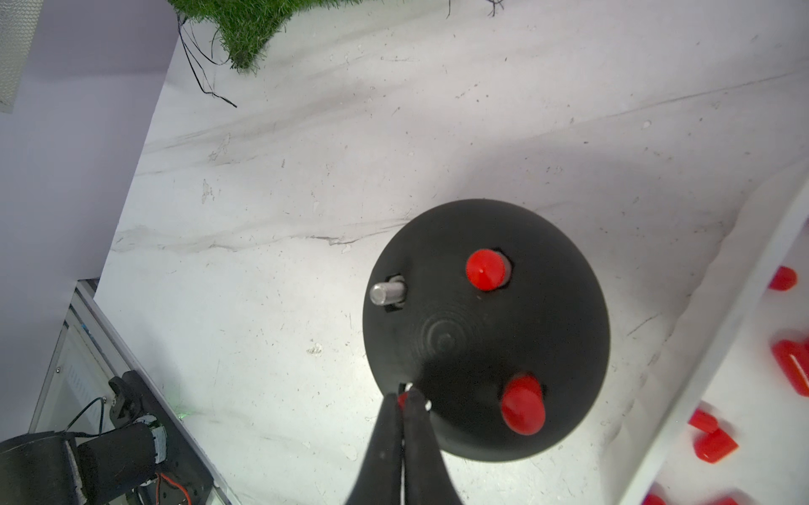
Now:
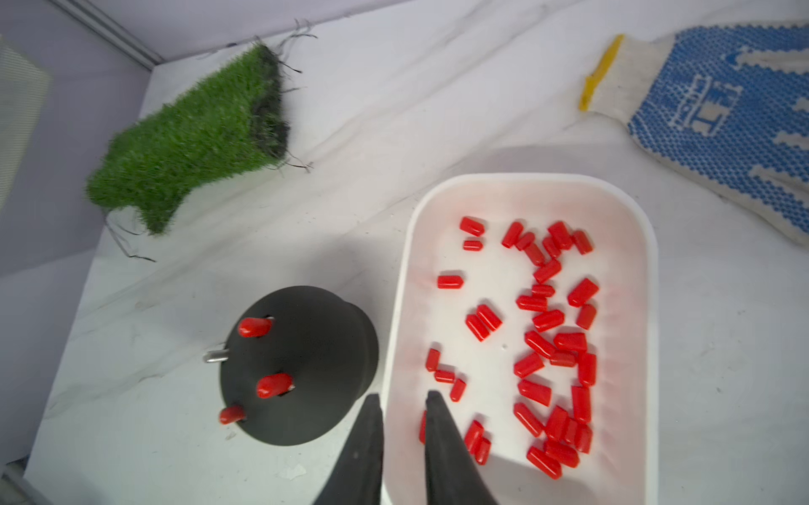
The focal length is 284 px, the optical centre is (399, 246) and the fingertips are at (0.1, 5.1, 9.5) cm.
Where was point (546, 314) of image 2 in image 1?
out of view
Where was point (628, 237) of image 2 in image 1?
out of view
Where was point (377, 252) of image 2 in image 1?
[600, 179]
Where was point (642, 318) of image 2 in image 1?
out of view
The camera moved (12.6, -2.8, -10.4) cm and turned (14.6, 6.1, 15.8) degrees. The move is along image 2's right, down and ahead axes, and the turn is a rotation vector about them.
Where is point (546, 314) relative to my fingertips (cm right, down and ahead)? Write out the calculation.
Same point in image 1: out of view, so can't triangulate
Depth by eye ~ 23.5 cm
Right of the camera ~ 12.2 cm
Down from the camera ~ 5.3 cm
Offset = (right, down, depth) - fingertips = (12.2, 5.3, 23.5) - (0.1, 5.1, 9.5) = (12.1, 0.2, 14.0) cm
Would the fingertips close on that exact spot? no
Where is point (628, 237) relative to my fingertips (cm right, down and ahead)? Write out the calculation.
Same point in image 1: out of view, so can't triangulate
Depth by eye ~ 19.2 cm
Right of the camera = (x - centre x) * depth / focal length = (628 - 399) * 19.2 / 284 = 15.5 cm
Down from the camera = (y - centre y) * depth / focal length = (237 - 246) * 19.2 / 284 = -0.6 cm
Offset = (right, down, depth) - fingertips = (15.5, -0.6, 19.2) - (0.1, 5.1, 9.5) = (15.4, -5.7, 9.7) cm
Would the fingertips close on that exact spot? no
